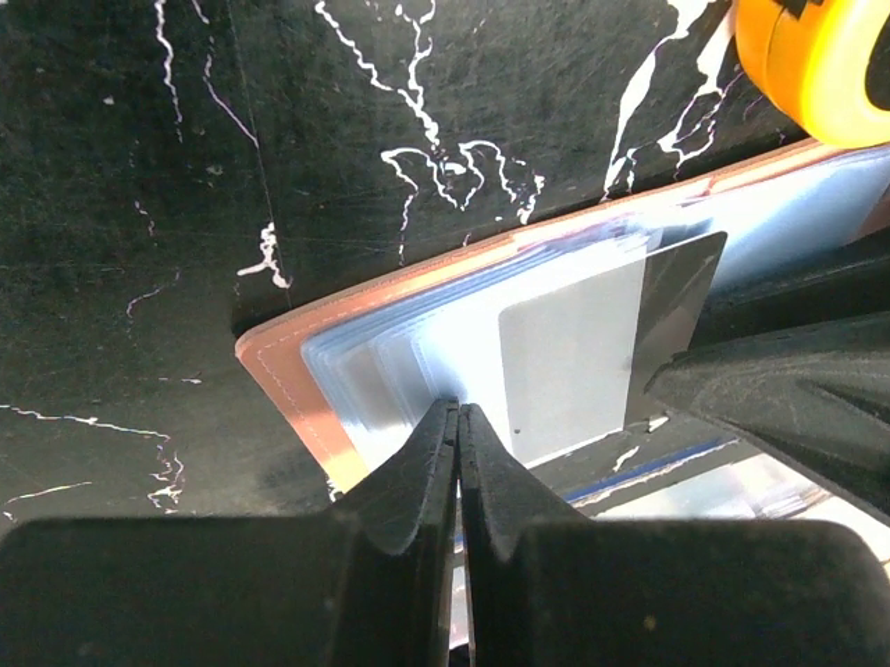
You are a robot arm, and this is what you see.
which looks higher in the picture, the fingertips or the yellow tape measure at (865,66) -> the yellow tape measure at (865,66)
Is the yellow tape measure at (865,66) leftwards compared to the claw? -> no
